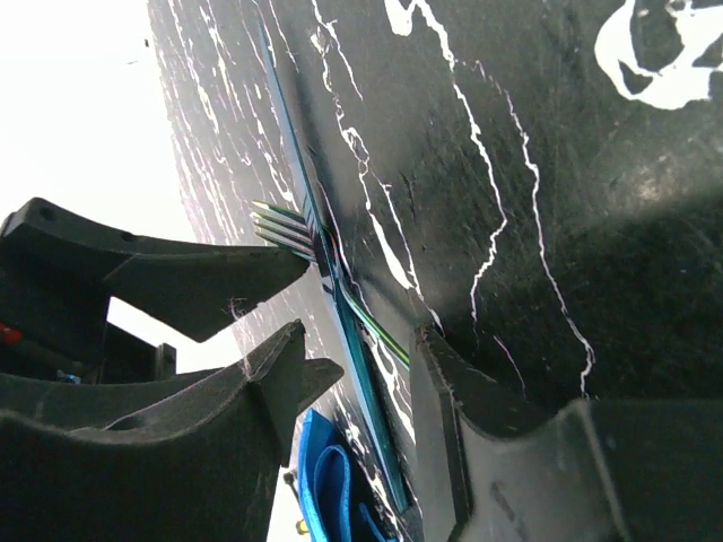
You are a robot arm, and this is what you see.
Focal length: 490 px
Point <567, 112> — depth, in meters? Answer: Estimated at 0.076 m.
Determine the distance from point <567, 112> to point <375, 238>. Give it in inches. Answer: Straight line: 3.6 in.
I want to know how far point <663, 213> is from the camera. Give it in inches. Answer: 2.6 in from the camera.
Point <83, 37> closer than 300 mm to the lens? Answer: nope
